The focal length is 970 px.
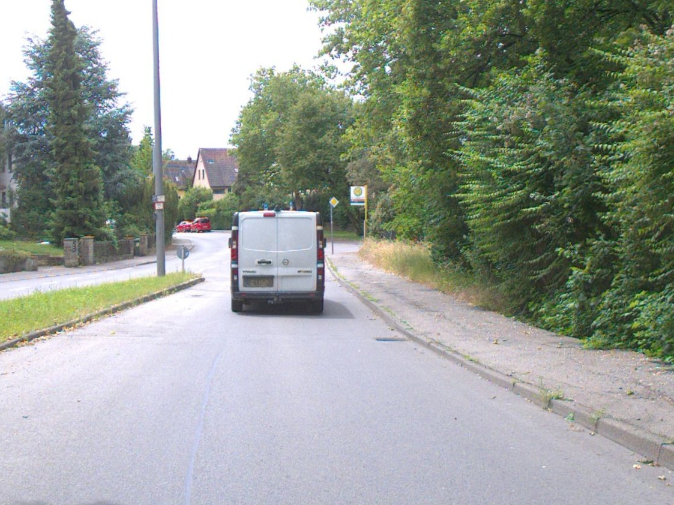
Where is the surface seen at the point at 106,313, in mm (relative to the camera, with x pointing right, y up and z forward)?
(-4237, -1083, 17679)

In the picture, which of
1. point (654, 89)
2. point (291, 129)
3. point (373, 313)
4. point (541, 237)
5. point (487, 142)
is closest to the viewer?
point (654, 89)

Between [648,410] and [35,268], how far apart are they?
39.2 meters

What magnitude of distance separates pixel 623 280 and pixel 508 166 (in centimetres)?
351

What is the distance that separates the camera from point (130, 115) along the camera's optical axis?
2553 inches

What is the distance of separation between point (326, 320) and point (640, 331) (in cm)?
716

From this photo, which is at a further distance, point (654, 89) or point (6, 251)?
point (6, 251)

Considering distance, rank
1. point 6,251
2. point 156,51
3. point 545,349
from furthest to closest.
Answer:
point 6,251, point 156,51, point 545,349

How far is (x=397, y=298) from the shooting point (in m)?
21.6

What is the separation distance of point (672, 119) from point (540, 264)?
6.84m

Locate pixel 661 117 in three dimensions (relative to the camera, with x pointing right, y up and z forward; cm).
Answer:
(314, 125, 952)

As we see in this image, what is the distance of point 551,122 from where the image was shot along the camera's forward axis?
46.5ft

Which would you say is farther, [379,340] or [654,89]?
[379,340]

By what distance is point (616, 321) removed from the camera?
12625 millimetres

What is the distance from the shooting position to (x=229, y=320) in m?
17.5

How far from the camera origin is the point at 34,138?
6345 cm

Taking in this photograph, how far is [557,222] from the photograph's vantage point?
14534 millimetres

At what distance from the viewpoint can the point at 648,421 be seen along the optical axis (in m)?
7.33

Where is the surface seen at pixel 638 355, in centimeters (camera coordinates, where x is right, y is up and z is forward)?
(337, -110, 1107)

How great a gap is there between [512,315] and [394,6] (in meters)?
10.6

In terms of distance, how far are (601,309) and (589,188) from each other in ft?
5.18

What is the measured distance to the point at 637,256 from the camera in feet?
40.3

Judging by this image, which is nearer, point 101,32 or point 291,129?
point 101,32
